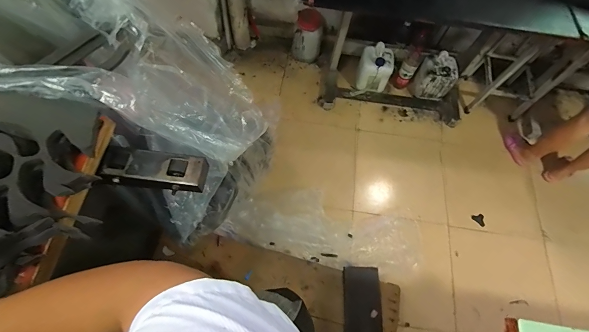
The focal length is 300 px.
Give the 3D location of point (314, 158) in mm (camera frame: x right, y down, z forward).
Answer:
(111, -45, 1735)

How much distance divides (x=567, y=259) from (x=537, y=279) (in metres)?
0.322

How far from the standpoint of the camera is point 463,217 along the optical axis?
5.285 feet

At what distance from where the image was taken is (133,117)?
1.873 ft

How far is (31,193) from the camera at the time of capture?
482 millimetres

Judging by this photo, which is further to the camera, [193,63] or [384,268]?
[384,268]

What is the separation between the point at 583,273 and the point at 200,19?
245.8 centimetres

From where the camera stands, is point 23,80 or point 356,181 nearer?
point 23,80

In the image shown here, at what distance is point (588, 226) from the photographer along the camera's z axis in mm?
1635

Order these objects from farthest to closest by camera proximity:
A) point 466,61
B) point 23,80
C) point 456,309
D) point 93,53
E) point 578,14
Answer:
point 466,61 > point 456,309 > point 578,14 > point 93,53 > point 23,80

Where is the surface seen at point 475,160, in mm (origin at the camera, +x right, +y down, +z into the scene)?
(1045, -34, 1755)

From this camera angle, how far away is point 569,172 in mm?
1593

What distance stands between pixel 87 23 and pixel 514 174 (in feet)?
6.423

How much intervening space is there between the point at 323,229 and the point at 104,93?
115.8 centimetres

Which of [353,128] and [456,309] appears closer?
[456,309]

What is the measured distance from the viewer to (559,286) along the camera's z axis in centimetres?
157.1

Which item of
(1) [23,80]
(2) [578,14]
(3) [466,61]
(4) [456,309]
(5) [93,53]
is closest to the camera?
(1) [23,80]

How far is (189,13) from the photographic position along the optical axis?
1.658 m

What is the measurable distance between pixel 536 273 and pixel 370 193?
86.2 cm

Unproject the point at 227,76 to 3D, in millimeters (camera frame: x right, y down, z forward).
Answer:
(-153, -205, 698)

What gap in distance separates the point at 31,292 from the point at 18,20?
473 millimetres

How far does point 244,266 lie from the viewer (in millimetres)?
1305

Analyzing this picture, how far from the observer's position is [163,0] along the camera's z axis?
1.505 m
